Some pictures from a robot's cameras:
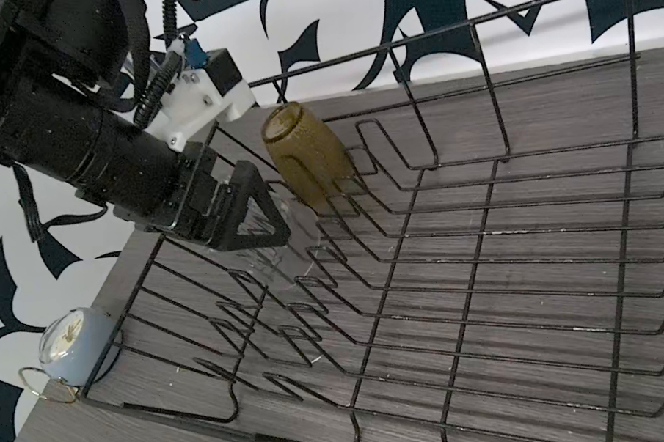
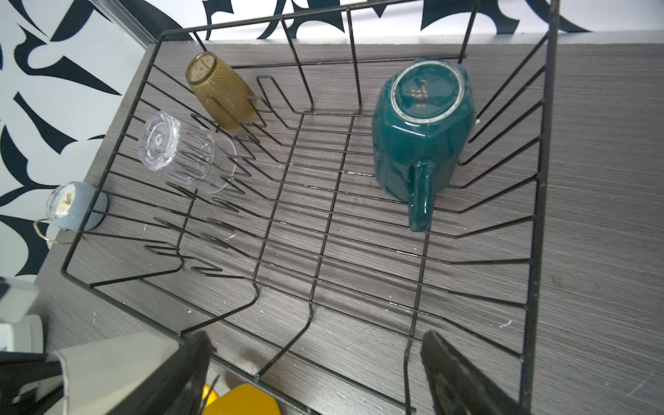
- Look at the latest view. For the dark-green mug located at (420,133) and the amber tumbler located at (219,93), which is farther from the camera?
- the amber tumbler
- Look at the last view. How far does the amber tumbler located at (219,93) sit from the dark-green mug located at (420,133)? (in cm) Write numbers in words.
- twenty-seven centimetres
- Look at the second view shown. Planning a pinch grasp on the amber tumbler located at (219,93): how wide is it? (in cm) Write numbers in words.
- seven centimetres
